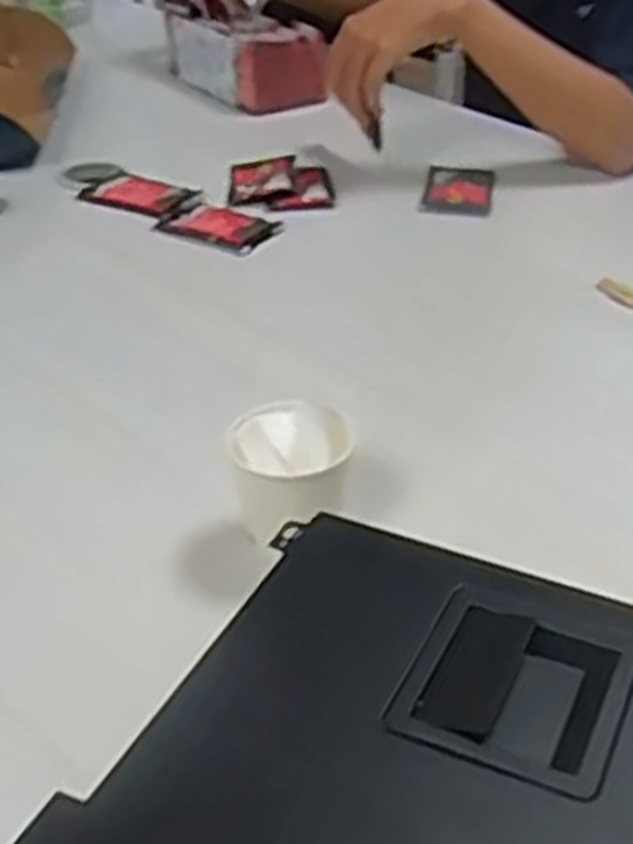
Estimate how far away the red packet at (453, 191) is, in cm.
104.5
